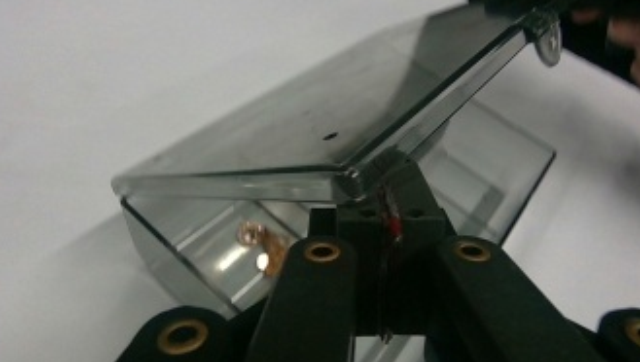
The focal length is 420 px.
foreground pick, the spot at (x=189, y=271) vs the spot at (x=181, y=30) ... the spot at (x=189, y=271)
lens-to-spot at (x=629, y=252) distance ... 25.4 centimeters
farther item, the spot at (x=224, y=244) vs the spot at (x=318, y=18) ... the spot at (x=318, y=18)
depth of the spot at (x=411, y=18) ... 38.8 centimeters
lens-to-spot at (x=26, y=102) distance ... 23.9 centimeters
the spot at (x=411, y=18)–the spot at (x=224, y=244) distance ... 29.0 centimeters
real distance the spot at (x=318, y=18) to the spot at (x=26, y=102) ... 22.1 centimeters
